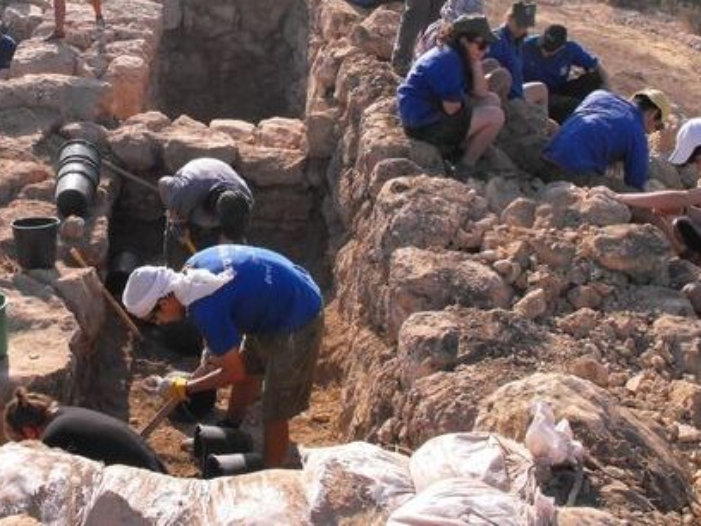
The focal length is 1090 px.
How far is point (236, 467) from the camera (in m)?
5.496
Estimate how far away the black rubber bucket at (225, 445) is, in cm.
584.8
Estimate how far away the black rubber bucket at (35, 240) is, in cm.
702.7
